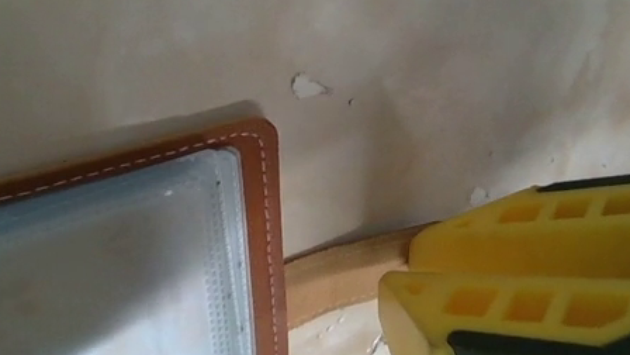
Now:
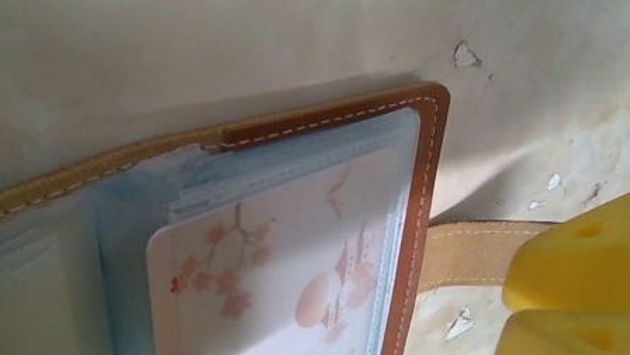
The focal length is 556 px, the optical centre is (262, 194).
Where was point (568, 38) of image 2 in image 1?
[454, 50]
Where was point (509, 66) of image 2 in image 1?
[375, 89]
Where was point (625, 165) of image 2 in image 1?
[580, 167]
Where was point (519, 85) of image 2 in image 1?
[395, 105]
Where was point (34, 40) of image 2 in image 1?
out of view
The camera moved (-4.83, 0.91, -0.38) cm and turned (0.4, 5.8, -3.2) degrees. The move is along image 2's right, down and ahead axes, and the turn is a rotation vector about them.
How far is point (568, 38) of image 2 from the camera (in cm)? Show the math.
Same point in image 1: (454, 50)
Lens distortion: small
With the camera's turn undone = (454, 50) rotated by (-0.4, -5.8, 3.2) degrees = (400, 67)
Parallax in x = 400 − 568 = -168 px
Pixels from centre = 400 − 262 = 138 px
Depth = (focal length × move right − pixels from centre × move ahead) / parallax = (556 × (-4.83) − 138 × (-0.38)) / (-168) = (-2685.48 − (-52.44)) / (-168) = -2633.04 / (-168) = 15.7 cm
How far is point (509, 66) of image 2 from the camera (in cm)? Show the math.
Same point in image 1: (375, 89)
Lens distortion: small
With the camera's turn undone = (375, 89) rotated by (-0.4, -5.8, 3.2) degrees = (323, 99)
Parallax in x = 323 − 509 = -186 px
Pixels from centre = 323 − 262 = 61 px
Depth = (focal length × move right − pixels from centre × move ahead) / parallax = (556 × (-4.83) − 61 × (-0.38)) / (-186) = (-2685.48 − (-23.18)) / (-186) = -2662.3 / (-186) = 14.3 cm
